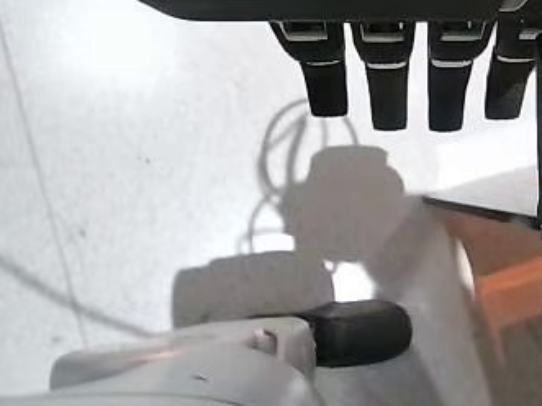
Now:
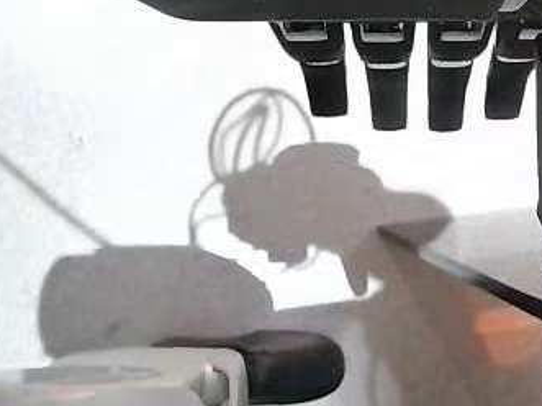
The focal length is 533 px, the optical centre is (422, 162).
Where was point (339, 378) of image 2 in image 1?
[409, 336]
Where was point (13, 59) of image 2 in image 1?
[77, 95]
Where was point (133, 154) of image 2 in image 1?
[194, 163]
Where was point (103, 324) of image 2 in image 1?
[197, 316]
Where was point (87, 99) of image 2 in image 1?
[146, 120]
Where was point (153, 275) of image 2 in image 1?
[231, 268]
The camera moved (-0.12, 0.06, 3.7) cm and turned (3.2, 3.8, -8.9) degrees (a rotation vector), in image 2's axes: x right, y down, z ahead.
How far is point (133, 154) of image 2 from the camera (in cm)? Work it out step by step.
Match in image 1: (194, 163)
Lens distortion: small
Without the rotation = (194, 163) rotated by (-3.2, -3.8, 8.9) degrees = (151, 154)
Shift in x = 151 - 133 = 18 px
Pixels from centre = 151 - 422 = -271 px
Depth = (focal length · move right - pixels from centre · move ahead) / shift = (533 · (-0.12) - (-271) · 3.7) / 18 = (-63.96 - (-1002.7)) / 18 = 938.74 / 18 = 52.2 cm
